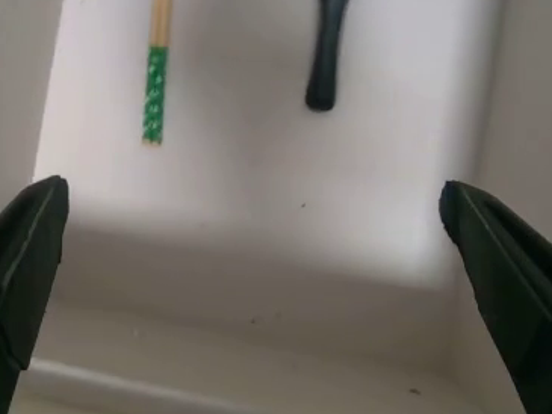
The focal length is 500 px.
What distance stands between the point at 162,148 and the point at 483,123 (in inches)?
9.12

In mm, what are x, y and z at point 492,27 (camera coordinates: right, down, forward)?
(153, -128, 369)

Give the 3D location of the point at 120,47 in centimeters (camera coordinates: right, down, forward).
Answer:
(-11.8, -12.1, 36.2)

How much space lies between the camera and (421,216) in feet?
1.205

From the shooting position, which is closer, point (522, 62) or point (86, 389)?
point (86, 389)

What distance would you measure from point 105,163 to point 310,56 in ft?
0.566

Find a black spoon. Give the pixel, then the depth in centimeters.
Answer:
(330, 26), 35.5 centimeters

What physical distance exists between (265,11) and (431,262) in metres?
0.220

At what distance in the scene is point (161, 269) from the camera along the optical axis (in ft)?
1.176

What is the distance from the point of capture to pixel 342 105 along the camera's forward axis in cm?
36.8

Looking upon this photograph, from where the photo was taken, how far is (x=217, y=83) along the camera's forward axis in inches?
14.35

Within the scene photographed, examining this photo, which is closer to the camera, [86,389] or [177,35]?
[86,389]

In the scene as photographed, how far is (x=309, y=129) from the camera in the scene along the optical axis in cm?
36.6

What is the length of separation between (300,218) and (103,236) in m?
0.147

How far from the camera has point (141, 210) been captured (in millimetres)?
360

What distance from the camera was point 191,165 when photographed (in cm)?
36.2

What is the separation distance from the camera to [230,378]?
264mm
